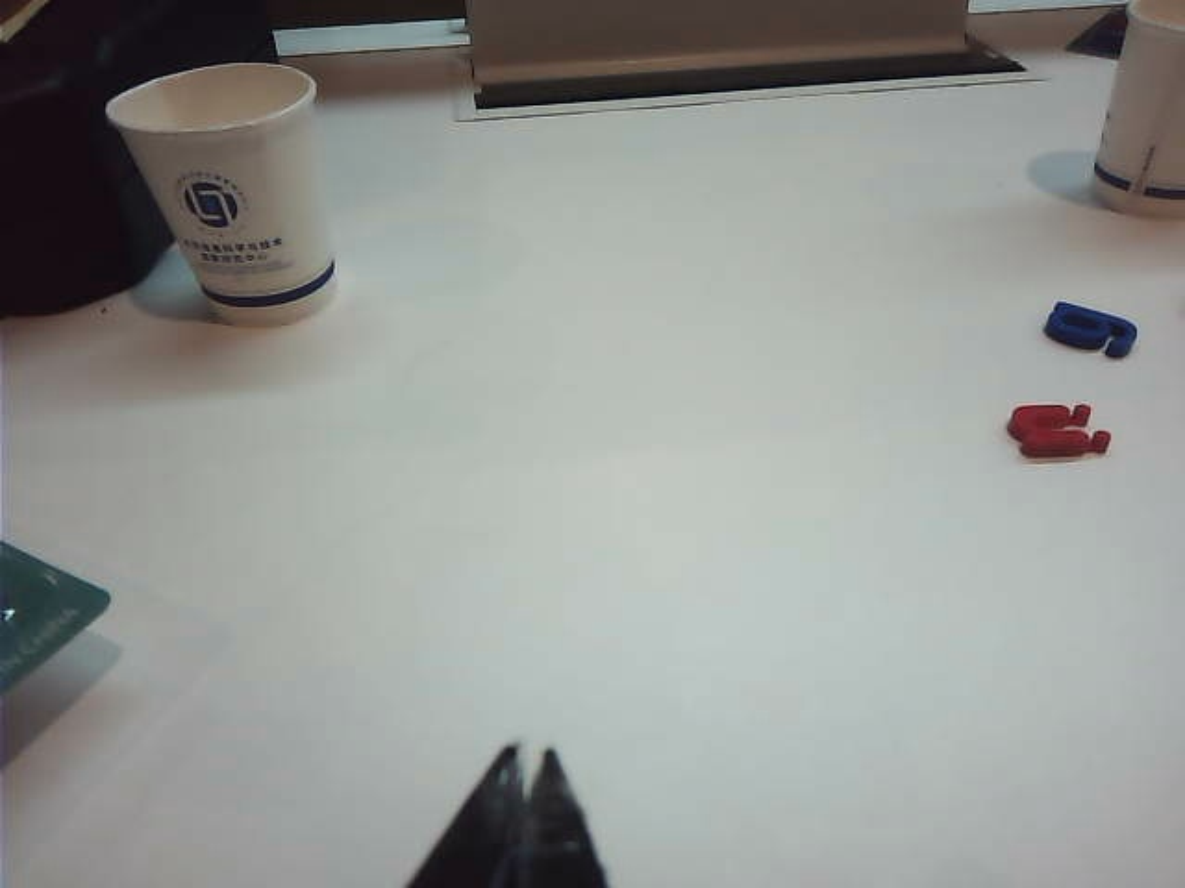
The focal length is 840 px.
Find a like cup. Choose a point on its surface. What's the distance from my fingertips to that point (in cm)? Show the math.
Where the fingertips would meet: at (526, 782), depth ~ 9.5 cm
Like cup: at (224, 185), depth ~ 30.6 cm
Ahead = object depth - fingertip depth = 30.6 - 9.5 = 21.1 cm
Right of the fingertips ~ -12.9 cm
Down from the fingertips ~ -13.2 cm
Straight-line distance = sqrt(ahead**2 + right**2 + down**2) = sqrt(21.1**2 + (-12.9)**2 + (-13.2)**2) = 28.0 cm
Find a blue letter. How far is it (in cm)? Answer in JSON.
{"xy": [1091, 328], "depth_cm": 33.4}
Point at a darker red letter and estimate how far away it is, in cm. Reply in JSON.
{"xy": [1060, 431], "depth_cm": 28.3}
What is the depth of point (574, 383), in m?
0.32
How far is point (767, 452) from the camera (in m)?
0.29
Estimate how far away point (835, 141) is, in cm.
48.8
